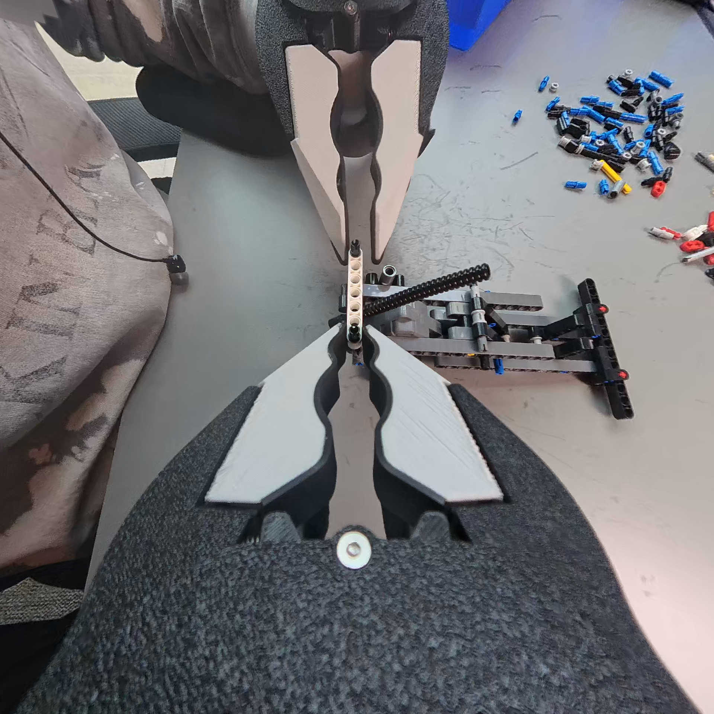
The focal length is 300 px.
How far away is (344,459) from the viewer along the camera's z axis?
0.628 ft

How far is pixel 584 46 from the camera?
334 mm

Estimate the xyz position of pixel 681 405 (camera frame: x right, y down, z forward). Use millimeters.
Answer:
(223, 33, 206)

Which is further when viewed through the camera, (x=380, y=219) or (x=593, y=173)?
(x=593, y=173)

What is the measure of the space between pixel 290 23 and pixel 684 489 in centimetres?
34.3

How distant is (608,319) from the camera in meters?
0.226

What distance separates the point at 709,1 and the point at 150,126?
688 millimetres

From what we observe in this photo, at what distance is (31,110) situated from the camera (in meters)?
0.165

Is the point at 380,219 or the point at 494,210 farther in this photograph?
the point at 494,210

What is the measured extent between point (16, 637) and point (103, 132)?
346 mm

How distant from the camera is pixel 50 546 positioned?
7.07 inches

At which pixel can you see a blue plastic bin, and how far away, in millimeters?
(469, 23), 298 millimeters

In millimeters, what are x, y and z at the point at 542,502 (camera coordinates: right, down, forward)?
(39, 31, 64)

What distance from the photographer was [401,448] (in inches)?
2.95

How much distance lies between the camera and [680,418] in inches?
8.00

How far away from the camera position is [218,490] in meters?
0.065

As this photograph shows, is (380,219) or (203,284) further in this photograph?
(203,284)

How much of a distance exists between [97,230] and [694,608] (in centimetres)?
41.9
